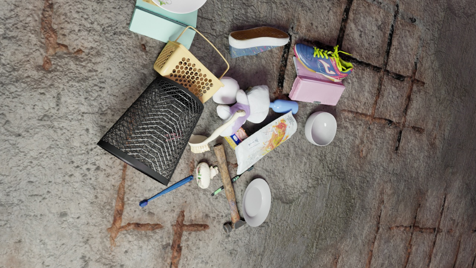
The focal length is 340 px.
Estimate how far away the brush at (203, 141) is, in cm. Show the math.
Edges: (188, 143), (245, 113)
Actual size across the line of sight ≈ 19.5 cm
Apparent size = √((245 - 188)² + (143 - 113)²) = 64 px
Depth = focal length × actual size / apparent size = 340 × 19.5 / 64 = 103.6 cm
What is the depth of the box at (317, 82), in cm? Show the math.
Edges: (292, 58), (345, 87)
Actual size across the line of sight ≈ 22.7 cm
Apparent size = √((345 - 292)² + (87 - 58)²) = 60 px
Depth = focal length × actual size / apparent size = 340 × 22.7 / 60 = 128.6 cm
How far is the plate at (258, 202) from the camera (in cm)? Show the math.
Edges: (257, 177), (257, 226)
Actual size across the line of sight ≈ 17.7 cm
Apparent size = 226 - 177 = 49 px
Depth = focal length × actual size / apparent size = 340 × 17.7 / 49 = 122.8 cm
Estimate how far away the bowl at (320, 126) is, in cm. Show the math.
Edges: (320, 111), (320, 146)
Actual size across the line of sight ≈ 13.5 cm
Apparent size = 146 - 111 = 35 px
Depth = focal length × actual size / apparent size = 340 × 13.5 / 35 = 131.1 cm
